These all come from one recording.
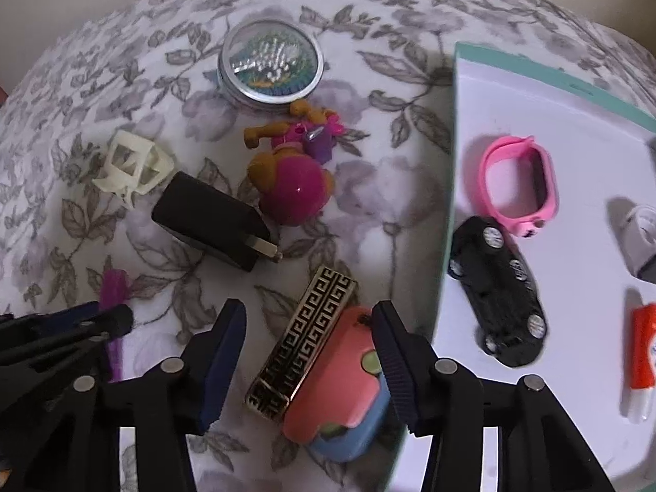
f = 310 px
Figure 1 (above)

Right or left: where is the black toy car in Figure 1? Right
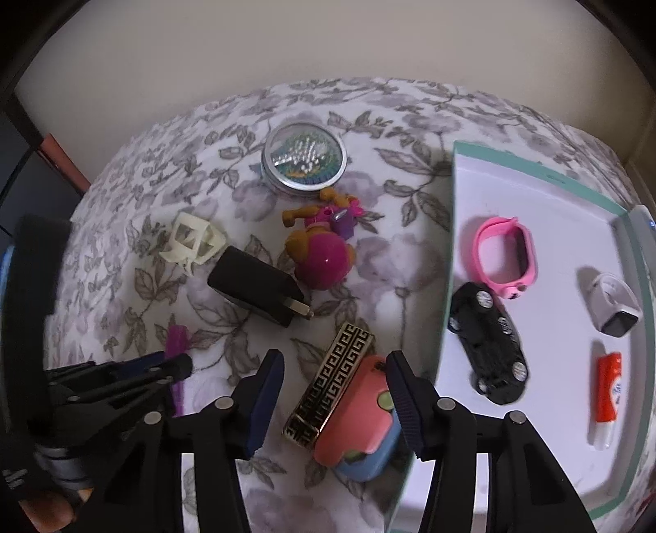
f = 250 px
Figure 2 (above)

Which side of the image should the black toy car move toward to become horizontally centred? Left
